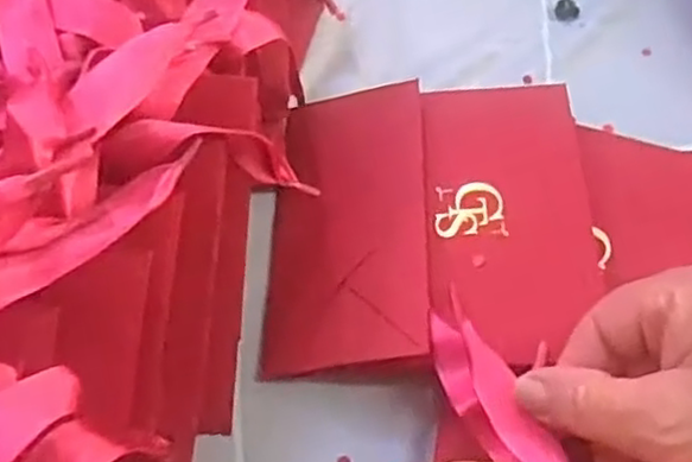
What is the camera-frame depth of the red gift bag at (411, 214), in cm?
34.9
